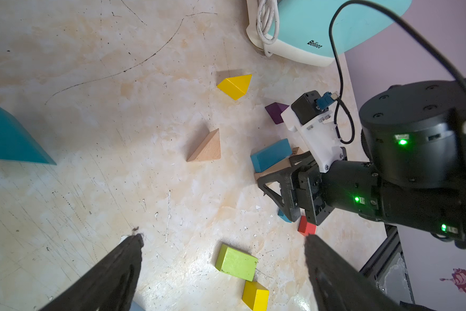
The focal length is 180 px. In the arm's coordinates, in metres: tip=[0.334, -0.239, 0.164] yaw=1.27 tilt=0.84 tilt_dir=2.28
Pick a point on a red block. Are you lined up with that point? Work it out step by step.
Red block: pixel (303, 228)
Going straight down, the gripper lands at: (158, 212)
Offset right in the picture ≈ 0.271 m
Offset up in the picture ≈ -0.046 m
Picture right, in the arm's axes = (cos(yaw), sin(yaw)) = (cos(1.27), sin(1.27)) = (0.296, 0.955)
Picture up, in the arm's axes = (-sin(yaw), cos(yaw)) = (-0.955, 0.296)
Move = offset right × picture right + offset up × picture up = 0.271 × (0.296, 0.955) + (-0.046) × (-0.955, 0.296) = (0.124, 0.245) m
New position = tip + move = (0.334, -0.239) + (0.124, 0.245) = (0.458, 0.006) m
Length of the move = √(0.124² + 0.245²) = 0.275 m
Lined up (within 0.02 m)? 0.275 ≥ 0.02, so no
